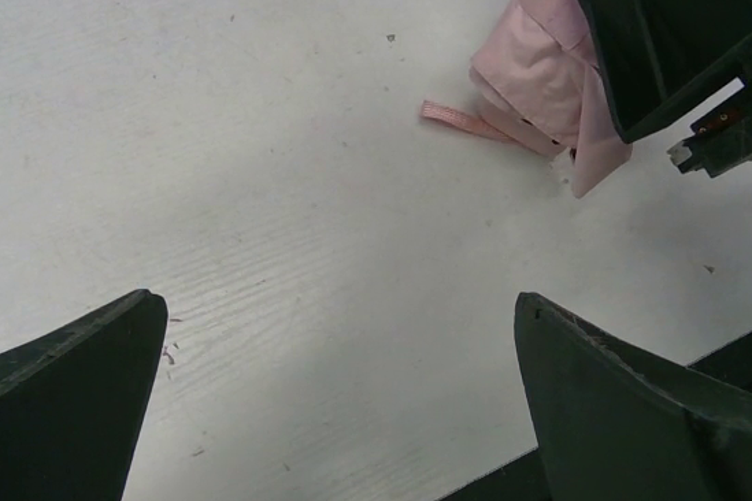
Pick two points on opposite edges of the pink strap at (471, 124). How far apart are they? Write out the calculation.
Real size: about 4.7 cm
Edge pixels: (423, 109), (507, 136)
Size in pixels = sqrt((507 - 423)^2 + (136 - 109)^2) = 88 px
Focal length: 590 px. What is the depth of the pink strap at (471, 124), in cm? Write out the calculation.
Depth = focal length * real size / size in pixels = 590 * 4.7 / 88 = 31.5 cm
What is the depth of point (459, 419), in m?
0.278
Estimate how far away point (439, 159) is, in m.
0.310
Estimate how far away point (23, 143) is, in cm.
28.3
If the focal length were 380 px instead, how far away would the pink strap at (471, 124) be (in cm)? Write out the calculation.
Depth = focal length * real size / size in pixels = 380 * 4.7 / 88 = 20.3 cm
